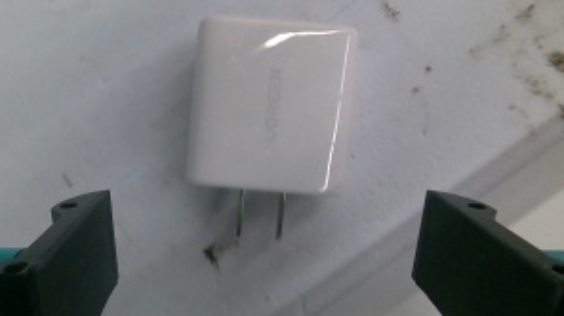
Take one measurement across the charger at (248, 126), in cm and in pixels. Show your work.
Actual size ~ 4.3 cm
Edges: (192, 121), (346, 135)
Apparent size = sqrt((346 - 192)**2 + (135 - 121)**2) = 155 px
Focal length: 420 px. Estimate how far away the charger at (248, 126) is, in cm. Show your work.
Depth = focal length * actual size / apparent size = 420 * 4.3 / 155 = 11.7 cm
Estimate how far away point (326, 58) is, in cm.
11.3
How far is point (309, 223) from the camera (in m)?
0.146
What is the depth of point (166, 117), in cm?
14.5
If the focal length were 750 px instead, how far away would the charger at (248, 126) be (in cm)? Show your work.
Depth = focal length * actual size / apparent size = 750 * 4.3 / 155 = 20.8 cm
